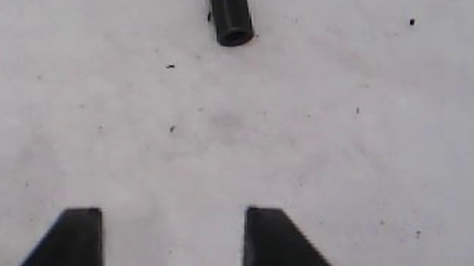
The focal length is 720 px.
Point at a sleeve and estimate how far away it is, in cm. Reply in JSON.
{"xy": [231, 7], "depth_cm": 33.9}
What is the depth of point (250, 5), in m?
0.36
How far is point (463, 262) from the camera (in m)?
0.32
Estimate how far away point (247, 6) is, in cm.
34.7
